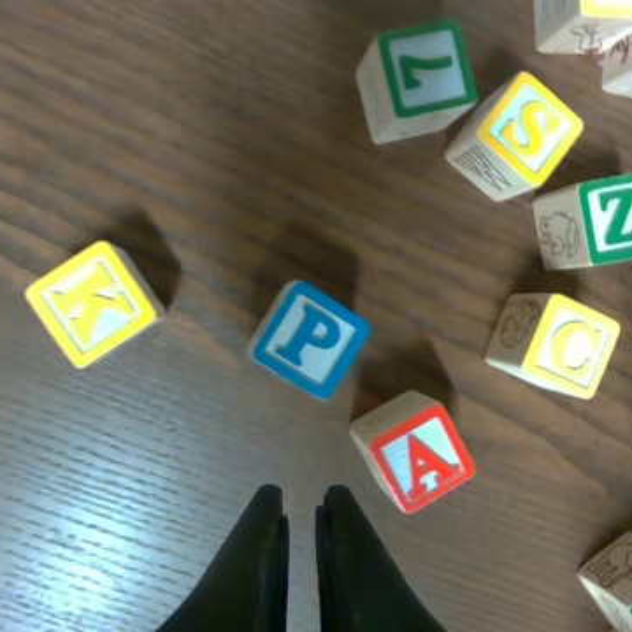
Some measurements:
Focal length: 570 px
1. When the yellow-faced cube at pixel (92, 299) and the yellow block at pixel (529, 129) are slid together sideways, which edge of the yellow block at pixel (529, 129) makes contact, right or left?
left
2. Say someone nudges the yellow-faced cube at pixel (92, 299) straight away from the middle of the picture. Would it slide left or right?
left
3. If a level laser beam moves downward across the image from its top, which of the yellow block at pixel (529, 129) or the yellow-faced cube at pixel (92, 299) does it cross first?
the yellow block
